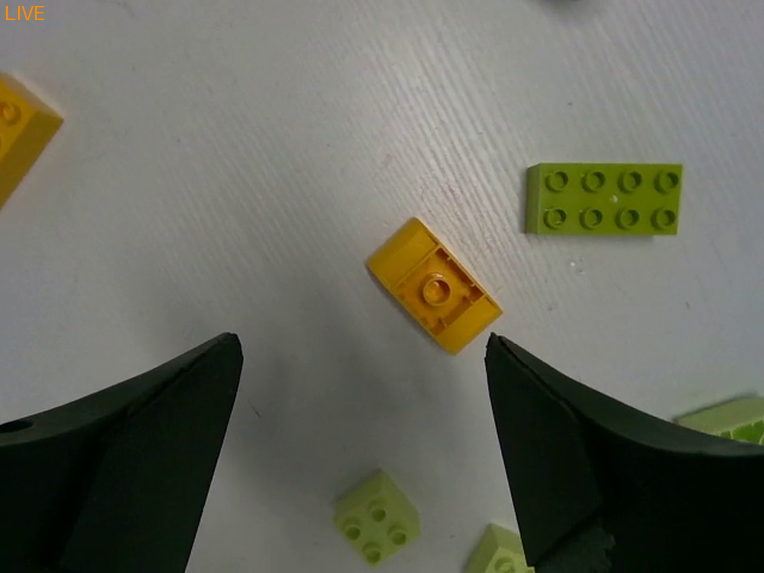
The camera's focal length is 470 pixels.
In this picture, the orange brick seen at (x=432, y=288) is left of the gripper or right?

right

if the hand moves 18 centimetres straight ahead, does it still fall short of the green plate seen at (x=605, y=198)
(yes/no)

no

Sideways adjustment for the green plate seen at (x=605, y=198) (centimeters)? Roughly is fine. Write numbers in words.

right ten centimetres

